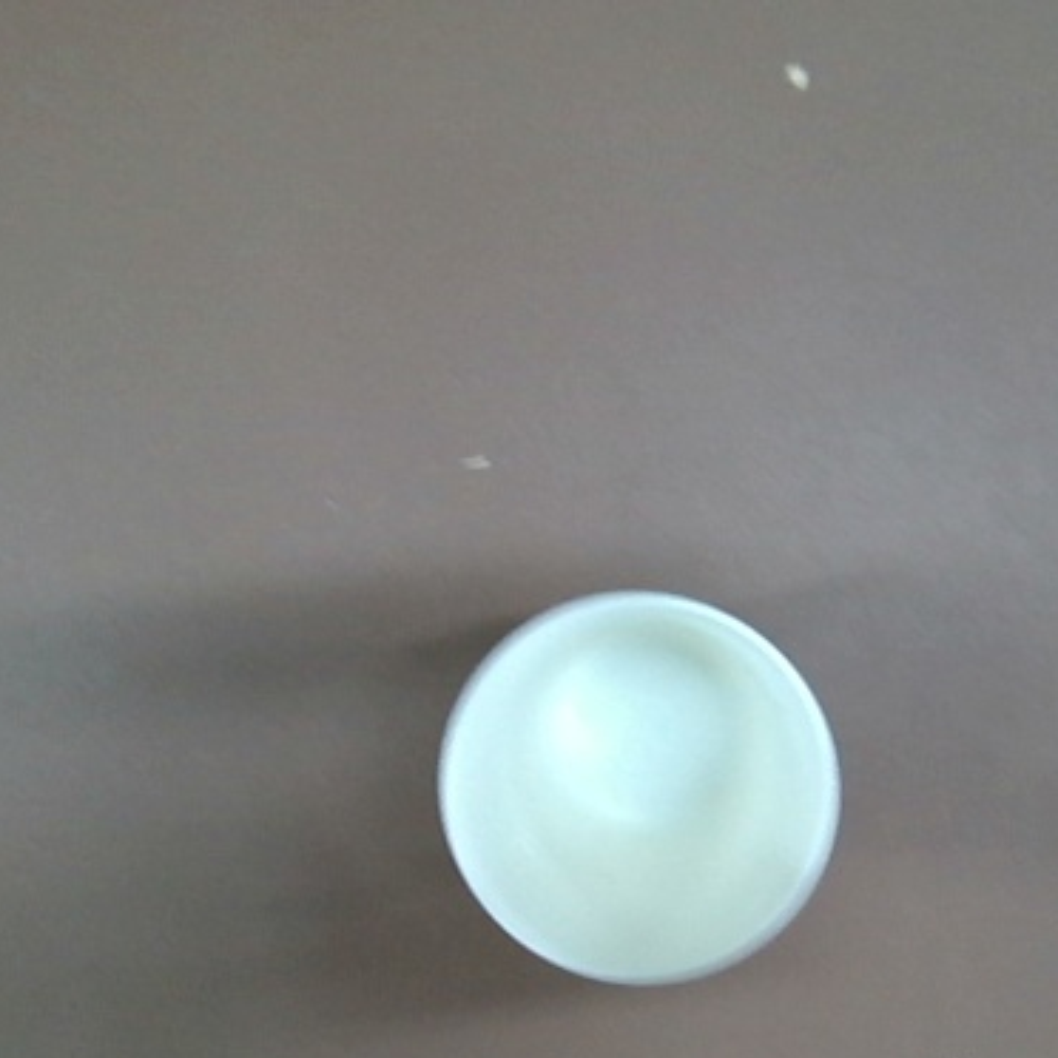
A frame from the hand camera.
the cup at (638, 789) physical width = 7.4cm
